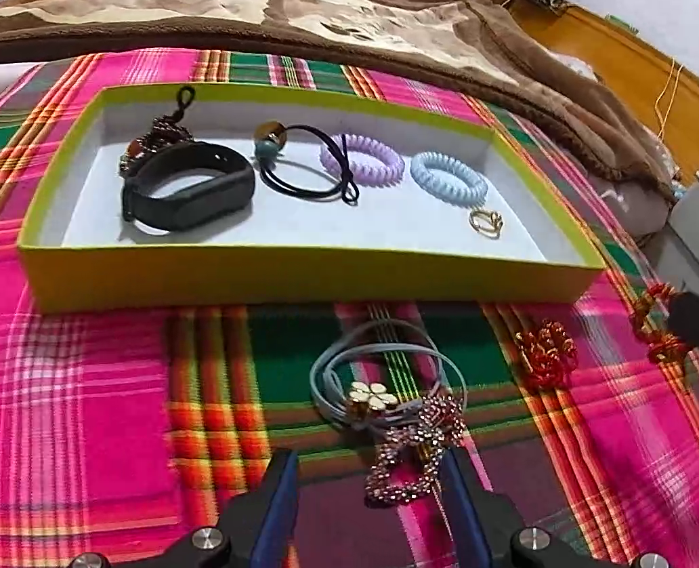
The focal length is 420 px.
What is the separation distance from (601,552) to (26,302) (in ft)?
0.84

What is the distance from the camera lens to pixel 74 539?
84mm

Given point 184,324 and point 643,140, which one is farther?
point 643,140

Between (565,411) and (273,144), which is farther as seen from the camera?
(273,144)

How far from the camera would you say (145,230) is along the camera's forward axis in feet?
0.56

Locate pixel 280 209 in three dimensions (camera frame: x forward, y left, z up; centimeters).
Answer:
(20.3, 3.4, 3.7)

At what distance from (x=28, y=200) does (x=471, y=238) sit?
0.25 meters

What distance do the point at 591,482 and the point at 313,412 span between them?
12.6cm

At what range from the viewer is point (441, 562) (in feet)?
0.36

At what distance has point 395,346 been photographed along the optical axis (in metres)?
0.16

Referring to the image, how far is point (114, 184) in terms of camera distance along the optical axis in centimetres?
18.8

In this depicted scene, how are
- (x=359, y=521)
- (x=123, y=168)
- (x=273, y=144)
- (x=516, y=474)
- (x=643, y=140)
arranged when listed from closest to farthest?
(x=359, y=521)
(x=516, y=474)
(x=123, y=168)
(x=273, y=144)
(x=643, y=140)

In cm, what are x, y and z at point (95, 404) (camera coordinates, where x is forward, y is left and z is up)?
(11.4, 8.4, -3.6)

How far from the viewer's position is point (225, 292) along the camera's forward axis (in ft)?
0.49

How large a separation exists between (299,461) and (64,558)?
8.3 cm

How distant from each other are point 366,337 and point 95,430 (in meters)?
0.11

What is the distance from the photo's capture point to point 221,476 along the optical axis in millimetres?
112

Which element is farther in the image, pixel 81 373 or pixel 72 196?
pixel 72 196

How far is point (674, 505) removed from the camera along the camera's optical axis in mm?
145

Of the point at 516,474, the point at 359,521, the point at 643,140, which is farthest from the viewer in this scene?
the point at 643,140

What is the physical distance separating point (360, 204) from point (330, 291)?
0.250 feet

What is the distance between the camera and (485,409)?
159 mm

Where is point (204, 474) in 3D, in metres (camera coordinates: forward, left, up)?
(0.111, 0.045, -0.056)
